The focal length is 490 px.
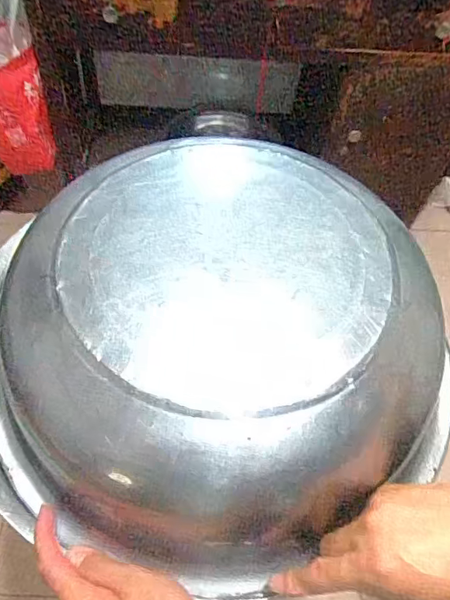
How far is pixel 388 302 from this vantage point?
0.369 m

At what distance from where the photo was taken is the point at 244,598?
1.167 feet

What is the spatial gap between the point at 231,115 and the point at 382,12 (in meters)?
0.614

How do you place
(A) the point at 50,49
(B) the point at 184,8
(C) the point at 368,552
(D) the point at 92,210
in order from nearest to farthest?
(C) the point at 368,552 → (D) the point at 92,210 → (B) the point at 184,8 → (A) the point at 50,49

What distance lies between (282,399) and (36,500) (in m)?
0.225

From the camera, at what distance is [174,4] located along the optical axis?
1.180 m

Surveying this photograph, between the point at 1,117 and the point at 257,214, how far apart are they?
1205 mm

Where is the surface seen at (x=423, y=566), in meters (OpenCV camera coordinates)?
(0.117, 0.157, 0.287)

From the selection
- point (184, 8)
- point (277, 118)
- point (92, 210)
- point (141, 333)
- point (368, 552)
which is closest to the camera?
point (368, 552)

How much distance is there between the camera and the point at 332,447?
32.2 cm

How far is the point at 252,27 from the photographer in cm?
126.4

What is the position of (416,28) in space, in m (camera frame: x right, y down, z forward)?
(0.470, -0.668, 1.255)

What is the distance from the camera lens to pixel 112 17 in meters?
1.222

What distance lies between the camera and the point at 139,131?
1753mm

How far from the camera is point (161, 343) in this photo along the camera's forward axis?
341 millimetres

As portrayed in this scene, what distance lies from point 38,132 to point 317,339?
1.335 meters

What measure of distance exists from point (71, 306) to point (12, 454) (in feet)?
0.505

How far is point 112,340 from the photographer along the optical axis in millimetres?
337

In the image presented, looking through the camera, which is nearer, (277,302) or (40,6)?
(277,302)

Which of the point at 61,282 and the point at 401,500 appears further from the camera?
the point at 61,282

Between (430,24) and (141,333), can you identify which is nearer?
(141,333)

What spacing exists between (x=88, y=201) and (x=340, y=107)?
1307mm

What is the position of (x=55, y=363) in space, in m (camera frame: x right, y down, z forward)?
(-0.122, 0.045, 0.343)
